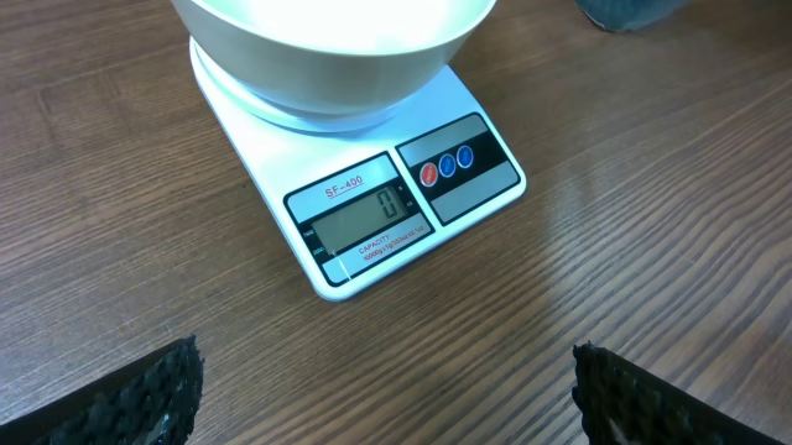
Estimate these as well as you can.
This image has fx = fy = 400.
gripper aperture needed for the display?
The display has a width of 0.8 in.
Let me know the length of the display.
Measured end to end, the display is approximately 2.0 in.
